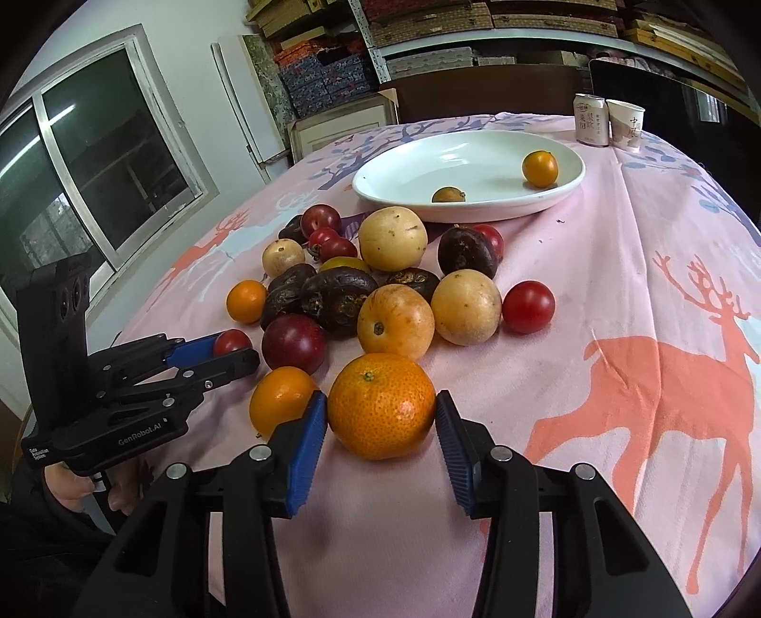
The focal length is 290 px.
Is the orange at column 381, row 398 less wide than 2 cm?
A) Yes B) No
B)
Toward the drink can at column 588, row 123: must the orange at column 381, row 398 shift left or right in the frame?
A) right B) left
A)
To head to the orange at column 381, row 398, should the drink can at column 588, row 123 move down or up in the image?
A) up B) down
B)
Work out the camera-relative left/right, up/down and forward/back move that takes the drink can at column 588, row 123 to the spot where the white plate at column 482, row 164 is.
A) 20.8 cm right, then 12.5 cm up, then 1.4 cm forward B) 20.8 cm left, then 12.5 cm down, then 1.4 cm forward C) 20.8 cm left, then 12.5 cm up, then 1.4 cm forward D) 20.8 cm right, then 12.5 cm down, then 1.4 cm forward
B)
